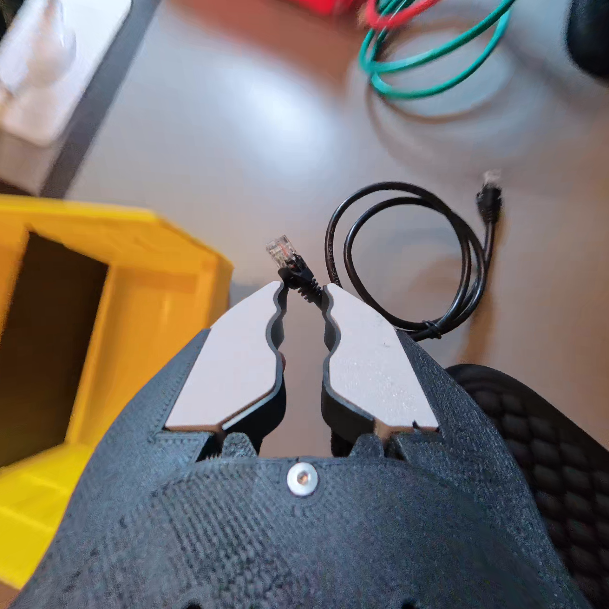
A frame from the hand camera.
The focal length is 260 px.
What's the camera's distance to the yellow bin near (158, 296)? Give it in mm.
Roughly 261 mm.
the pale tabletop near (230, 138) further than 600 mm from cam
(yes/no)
No.
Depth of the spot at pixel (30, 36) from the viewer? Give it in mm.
Roughly 337 mm.
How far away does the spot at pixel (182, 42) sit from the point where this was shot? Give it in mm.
Roughly 299 mm.
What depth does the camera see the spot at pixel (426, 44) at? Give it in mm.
Roughly 243 mm.
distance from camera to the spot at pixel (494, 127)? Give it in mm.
Roughly 221 mm.
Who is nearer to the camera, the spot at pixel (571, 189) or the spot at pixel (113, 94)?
The spot at pixel (571, 189).
